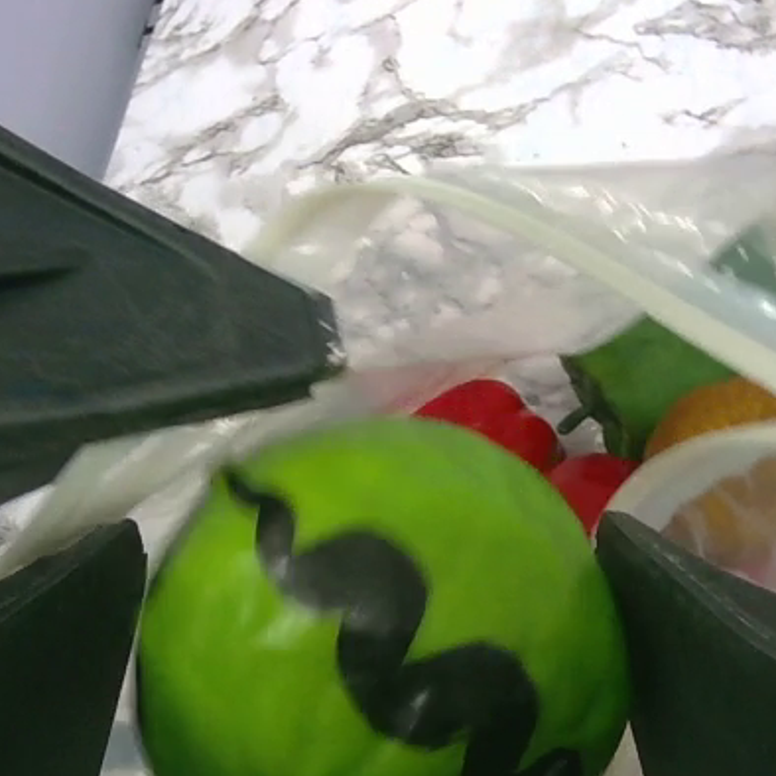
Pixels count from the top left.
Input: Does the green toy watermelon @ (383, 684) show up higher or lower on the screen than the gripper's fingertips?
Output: lower
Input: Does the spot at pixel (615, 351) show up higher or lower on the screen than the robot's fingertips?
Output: higher
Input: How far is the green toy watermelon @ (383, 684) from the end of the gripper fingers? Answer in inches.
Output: 2.2 in
